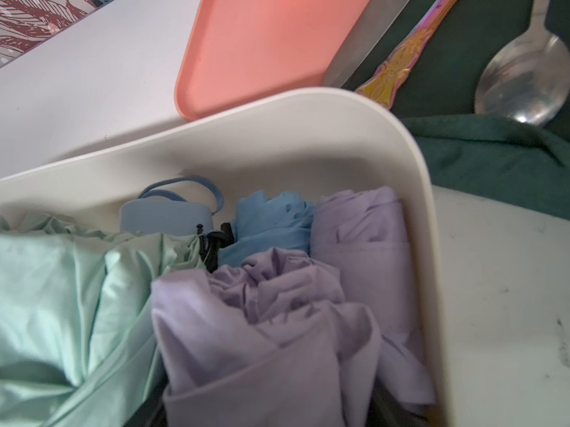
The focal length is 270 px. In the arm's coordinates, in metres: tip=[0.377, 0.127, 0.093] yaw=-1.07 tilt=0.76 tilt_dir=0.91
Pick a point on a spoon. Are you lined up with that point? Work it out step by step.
Spoon: at (527, 69)
Where the gripper would land if it went straight down: (313, 347)
Error right in the picture ~ 0.122 m
Error up in the picture ~ 0.141 m
Picture right, in the arm's axes = (cos(yaw), sin(yaw)) = (cos(-1.07), sin(-1.07)) = (0.480, -0.877)
Picture up, in the arm's axes = (-sin(yaw), cos(yaw)) = (0.877, 0.480)
Move = error right * picture right + error up * picture up = 0.122 * (0.480, -0.877) + 0.141 * (0.877, 0.480) = (0.182, -0.039) m
Goal = tip + move = (0.377, 0.127) + (0.182, -0.039) = (0.559, 0.088) m
Distance to move = sqrt(0.182**2 + (-0.039)**2) = 0.186 m
Lined up (within 0.02 m)? 0.186 >= 0.02, so no
